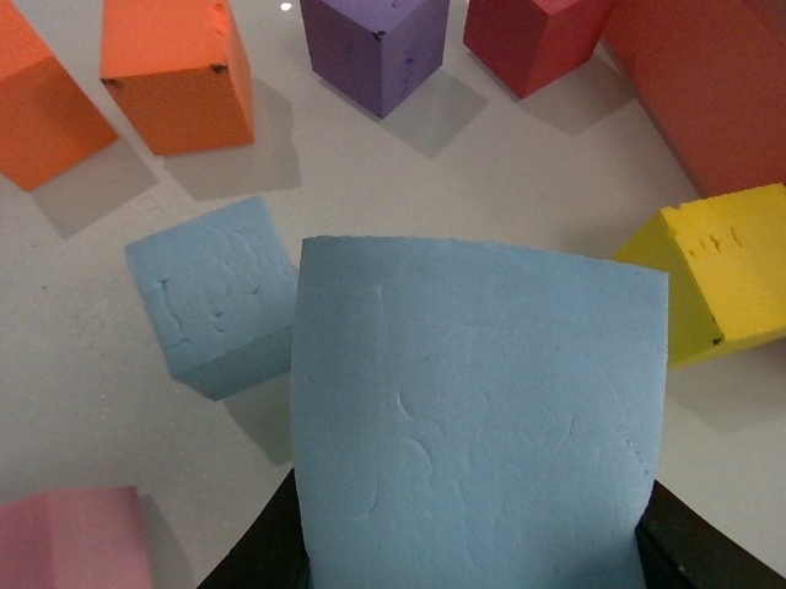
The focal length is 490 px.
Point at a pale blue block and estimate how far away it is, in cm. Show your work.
Position in the image: (479, 419)
Opposite edges: (291, 412), (662, 412)
Apparent size = 662 - 291 = 371 px
Physical size ≈ 5.4 cm
Depth = focal length × physical size / apparent size = 490 × 5.4 / 371 = 7.1 cm
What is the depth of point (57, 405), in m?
0.234
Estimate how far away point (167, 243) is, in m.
0.196
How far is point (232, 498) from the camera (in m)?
0.220
